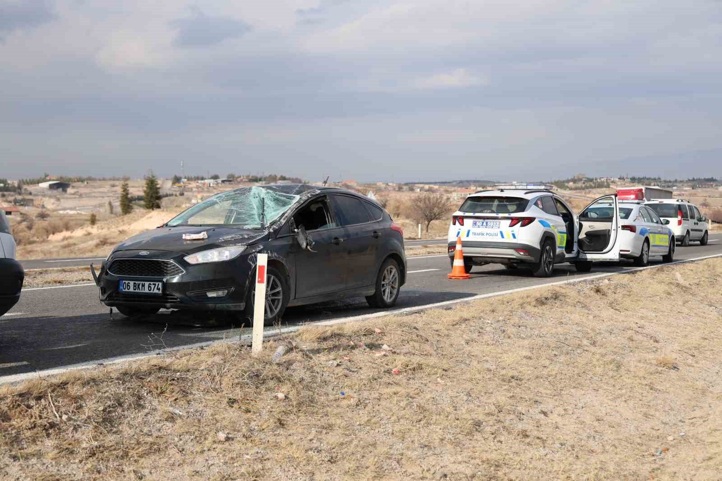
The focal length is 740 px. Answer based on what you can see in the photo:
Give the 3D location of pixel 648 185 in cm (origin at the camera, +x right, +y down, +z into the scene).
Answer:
(1761, -336, 4525)

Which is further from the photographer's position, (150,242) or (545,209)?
(545,209)

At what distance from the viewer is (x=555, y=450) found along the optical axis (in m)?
6.07

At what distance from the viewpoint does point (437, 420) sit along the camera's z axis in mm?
6113

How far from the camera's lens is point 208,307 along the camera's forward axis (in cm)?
782

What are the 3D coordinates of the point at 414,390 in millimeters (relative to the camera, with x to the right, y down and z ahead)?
(480, 1346, 6629)

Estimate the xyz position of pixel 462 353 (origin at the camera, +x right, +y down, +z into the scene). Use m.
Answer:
(1.12, 1.23, 8.10)

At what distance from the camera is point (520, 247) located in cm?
1509

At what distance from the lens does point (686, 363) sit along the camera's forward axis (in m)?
9.55

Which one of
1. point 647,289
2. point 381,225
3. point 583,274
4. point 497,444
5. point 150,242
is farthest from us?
point 583,274

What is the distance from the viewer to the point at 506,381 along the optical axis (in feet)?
24.5

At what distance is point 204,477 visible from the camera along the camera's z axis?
15.0 ft

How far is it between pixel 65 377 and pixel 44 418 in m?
0.60

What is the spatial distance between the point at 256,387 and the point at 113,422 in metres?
1.27

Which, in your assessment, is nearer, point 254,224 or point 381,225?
point 254,224

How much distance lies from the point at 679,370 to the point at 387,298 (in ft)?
12.8

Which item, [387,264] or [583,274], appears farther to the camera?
[583,274]

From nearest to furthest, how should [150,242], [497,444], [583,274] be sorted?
[497,444] → [150,242] → [583,274]

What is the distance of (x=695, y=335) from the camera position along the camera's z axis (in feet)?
36.9

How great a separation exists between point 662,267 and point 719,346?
26.5 feet

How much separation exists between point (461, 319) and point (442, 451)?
3979mm

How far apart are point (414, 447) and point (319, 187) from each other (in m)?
4.93

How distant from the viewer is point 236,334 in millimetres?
7730
